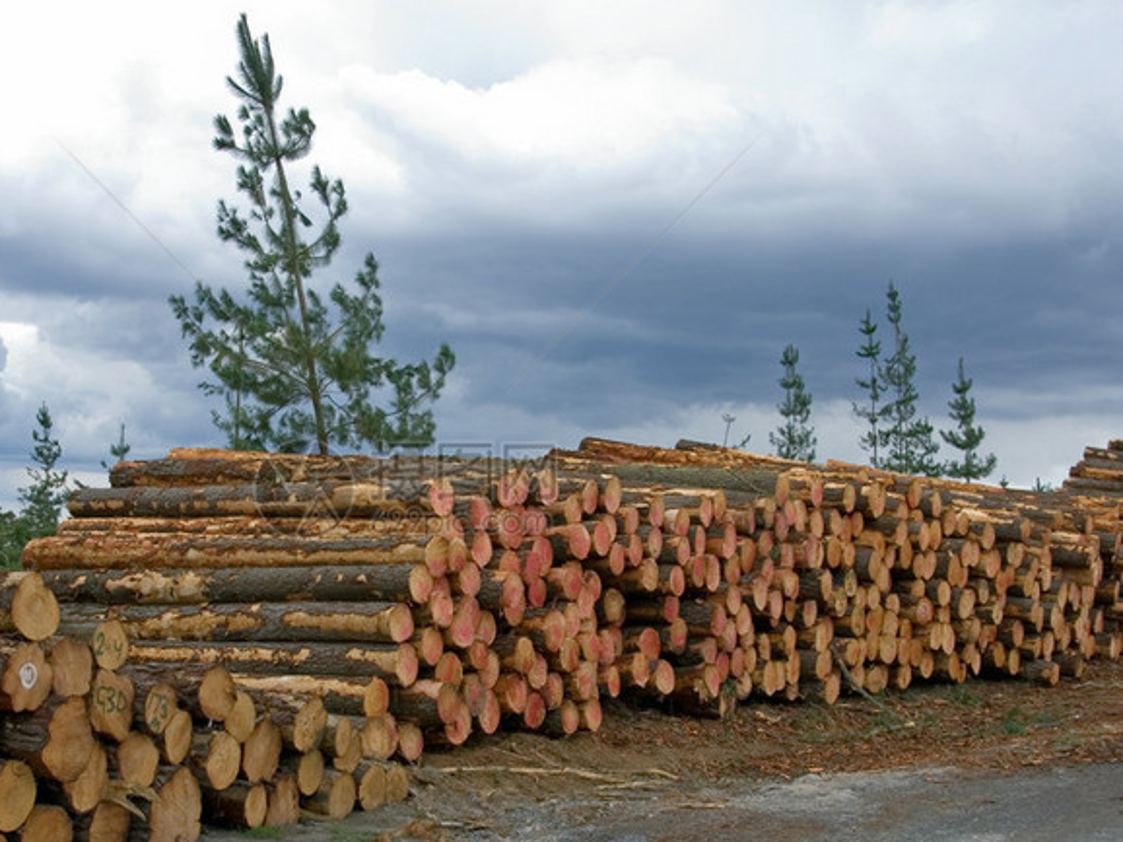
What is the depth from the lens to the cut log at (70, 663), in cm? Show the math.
Edge pixels: (70, 637), (70, 697)
Real span parallel to the image plane ≈ 32.6 cm
Apparent span = 697 - 637 = 60 px
Focal length ≈ 1270 px
Depth = focal length * real span / apparent span = 1270 * 32.6 / 60 = 690.0 cm
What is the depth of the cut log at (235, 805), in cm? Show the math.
Edge pixels: (203, 805), (268, 805)
Real span parallel to the image plane ≈ 39.2 cm
Apparent span = 268 - 203 = 65 px
Depth = focal length * real span / apparent span = 1270 * 39.2 / 65 = 765.9 cm
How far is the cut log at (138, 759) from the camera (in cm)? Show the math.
Edge pixels: (135, 731), (135, 785)
Real span parallel to the image plane ≈ 30.3 cm
Apparent span = 785 - 731 = 54 px
Depth = focal length * real span / apparent span = 1270 * 30.3 / 54 = 712.6 cm
